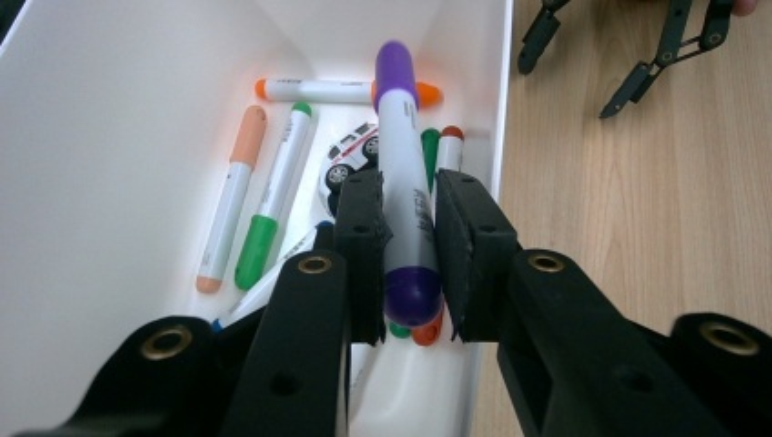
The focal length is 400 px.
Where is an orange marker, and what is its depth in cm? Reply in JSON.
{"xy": [253, 122], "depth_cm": 27.6}
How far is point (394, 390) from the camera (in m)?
0.233
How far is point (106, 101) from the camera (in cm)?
19.1
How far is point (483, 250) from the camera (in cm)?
8.2
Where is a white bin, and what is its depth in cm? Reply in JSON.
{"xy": [130, 75], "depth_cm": 20.2}
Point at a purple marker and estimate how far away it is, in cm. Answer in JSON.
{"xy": [414, 297], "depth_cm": 9.7}
